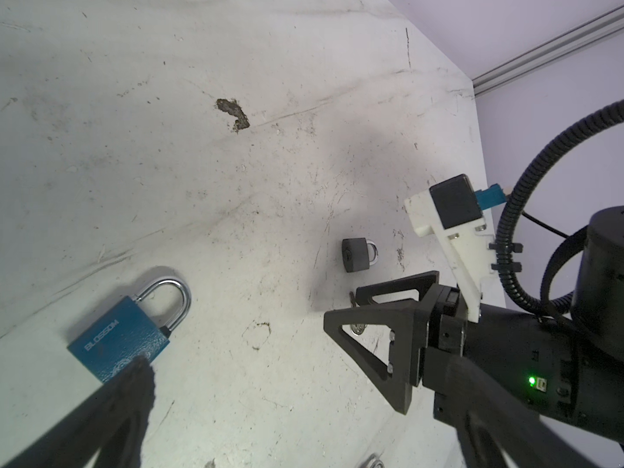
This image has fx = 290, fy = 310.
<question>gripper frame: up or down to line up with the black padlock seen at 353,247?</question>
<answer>Move the gripper down.</answer>
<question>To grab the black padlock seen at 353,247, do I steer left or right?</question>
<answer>Hmm, right.</answer>
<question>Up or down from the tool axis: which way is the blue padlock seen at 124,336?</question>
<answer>The gripper should go down.</answer>
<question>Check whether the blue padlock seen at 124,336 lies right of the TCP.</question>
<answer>No</answer>
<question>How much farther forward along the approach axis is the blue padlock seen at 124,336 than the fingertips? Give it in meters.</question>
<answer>0.056 meters.</answer>
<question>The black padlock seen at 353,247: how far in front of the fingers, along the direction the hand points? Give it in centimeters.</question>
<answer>Around 18.9 centimeters forward.</answer>
